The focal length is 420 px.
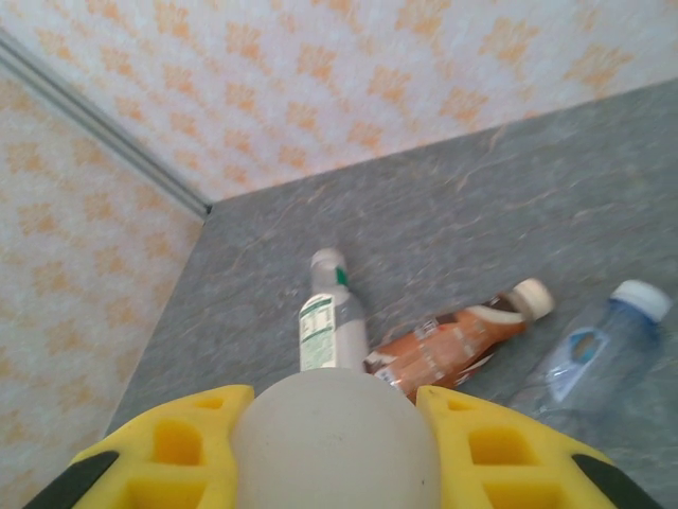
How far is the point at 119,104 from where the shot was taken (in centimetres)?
67.5

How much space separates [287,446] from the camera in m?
0.066

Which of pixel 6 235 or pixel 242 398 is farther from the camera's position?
pixel 6 235

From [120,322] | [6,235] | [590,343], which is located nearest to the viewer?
[590,343]

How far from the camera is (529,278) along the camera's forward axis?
1.243ft

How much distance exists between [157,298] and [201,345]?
244 mm

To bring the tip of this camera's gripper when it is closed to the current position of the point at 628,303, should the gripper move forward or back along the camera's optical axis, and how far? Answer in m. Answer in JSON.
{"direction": "forward", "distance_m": 0.189}

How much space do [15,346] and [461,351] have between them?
0.637m

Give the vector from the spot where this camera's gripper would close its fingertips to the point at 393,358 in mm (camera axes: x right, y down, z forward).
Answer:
(41, 53, 247)

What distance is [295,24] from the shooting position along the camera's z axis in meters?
0.475

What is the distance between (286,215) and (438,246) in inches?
11.09

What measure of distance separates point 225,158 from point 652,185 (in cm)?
61.2

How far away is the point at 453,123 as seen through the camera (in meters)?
0.531

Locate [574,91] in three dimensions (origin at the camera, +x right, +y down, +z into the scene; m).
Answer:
(0.254, -0.175, 0.451)

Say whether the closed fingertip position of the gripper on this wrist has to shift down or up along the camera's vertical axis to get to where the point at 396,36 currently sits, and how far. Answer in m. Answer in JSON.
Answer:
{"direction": "up", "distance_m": 0.271}

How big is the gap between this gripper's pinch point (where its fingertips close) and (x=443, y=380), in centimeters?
25.7

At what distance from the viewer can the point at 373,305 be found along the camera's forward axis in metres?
0.462

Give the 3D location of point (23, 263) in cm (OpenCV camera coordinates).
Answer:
(-48.1, 1.9, 61.7)

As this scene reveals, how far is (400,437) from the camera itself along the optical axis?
6.9cm

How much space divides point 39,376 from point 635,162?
2.679ft

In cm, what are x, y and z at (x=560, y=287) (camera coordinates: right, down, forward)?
(19.0, 3.2, 35.9)

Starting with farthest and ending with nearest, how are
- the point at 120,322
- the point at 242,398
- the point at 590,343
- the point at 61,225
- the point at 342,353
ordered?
the point at 120,322
the point at 61,225
the point at 342,353
the point at 590,343
the point at 242,398

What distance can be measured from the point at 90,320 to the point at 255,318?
0.327 m

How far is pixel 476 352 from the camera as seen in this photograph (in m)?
0.329

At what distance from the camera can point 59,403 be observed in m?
0.638

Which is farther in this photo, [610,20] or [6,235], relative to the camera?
[6,235]

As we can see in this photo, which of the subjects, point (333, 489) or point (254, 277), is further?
point (254, 277)
